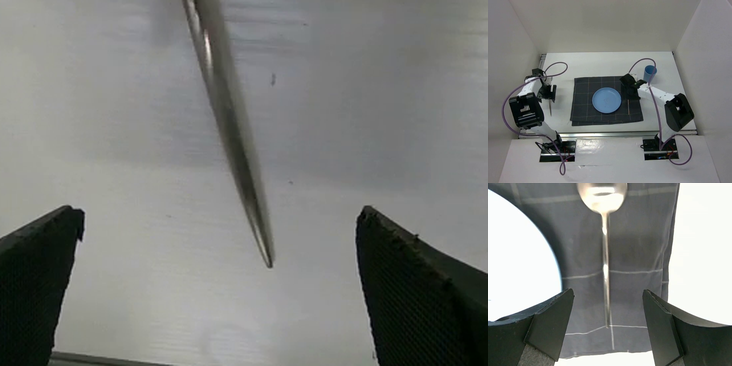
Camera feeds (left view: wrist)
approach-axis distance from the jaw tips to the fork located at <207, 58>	5 centimeters
